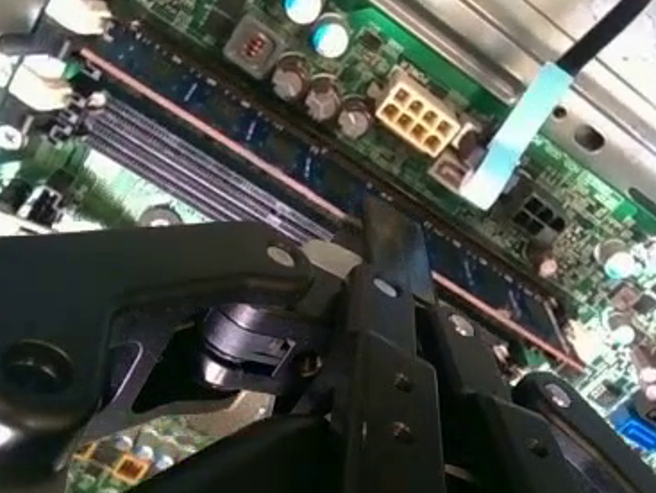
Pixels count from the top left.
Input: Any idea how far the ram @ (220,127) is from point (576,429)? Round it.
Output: Roughly 9 centimetres.
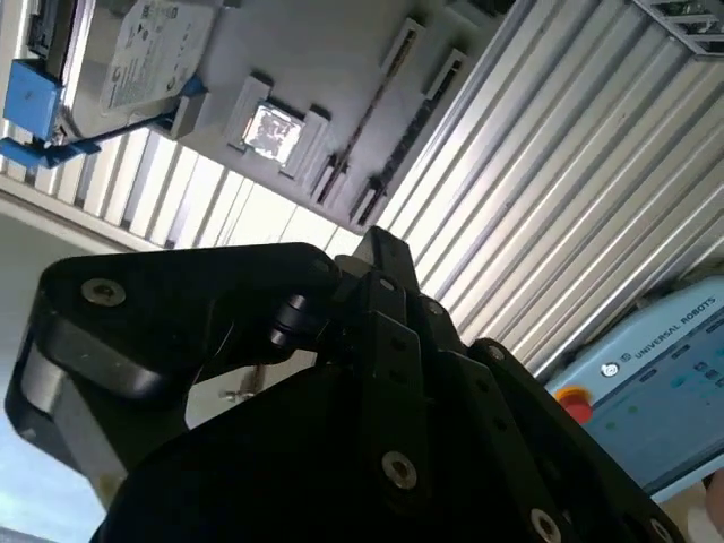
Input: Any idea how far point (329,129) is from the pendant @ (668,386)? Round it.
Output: Roughly 39 centimetres.
